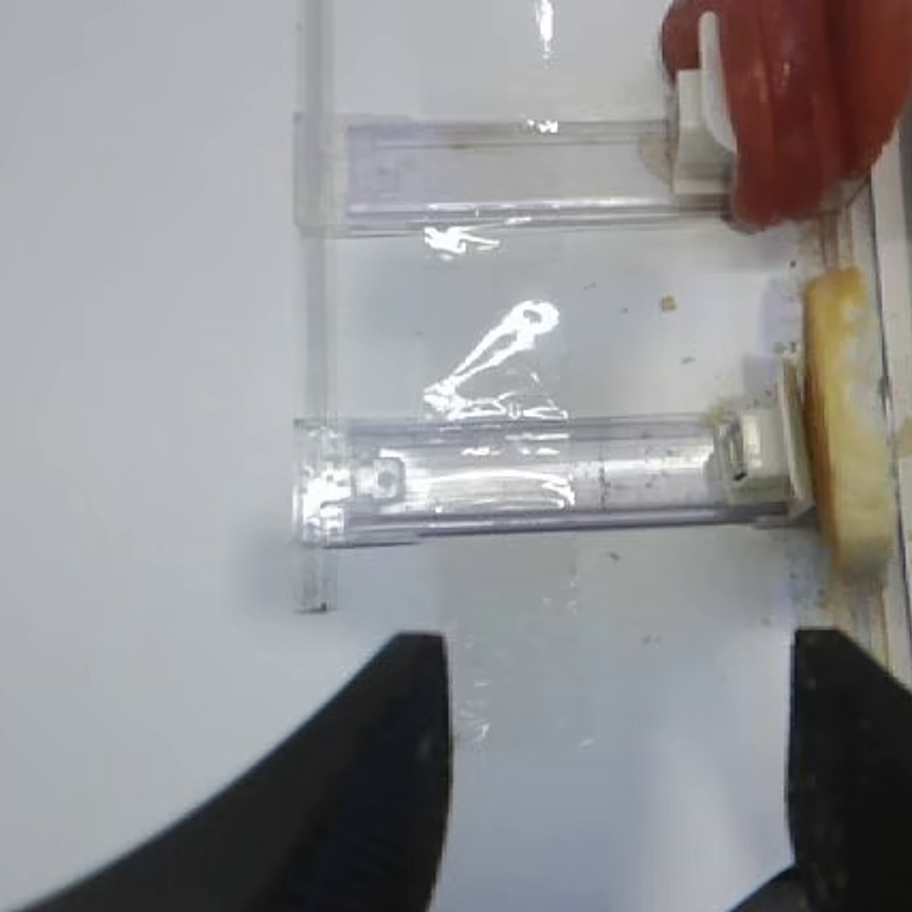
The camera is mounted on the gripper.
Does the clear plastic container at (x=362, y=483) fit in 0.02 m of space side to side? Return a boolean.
False
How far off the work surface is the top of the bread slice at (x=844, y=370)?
Its top is 0.087 m up.
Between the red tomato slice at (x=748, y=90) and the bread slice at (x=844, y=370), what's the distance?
Estimated: 0.093 m.
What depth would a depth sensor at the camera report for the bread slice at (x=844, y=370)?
Depth: 0.249 m.
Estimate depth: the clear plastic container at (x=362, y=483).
It's roughly 0.329 m from the lens.
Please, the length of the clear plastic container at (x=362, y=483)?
About 0.152 m, I think.
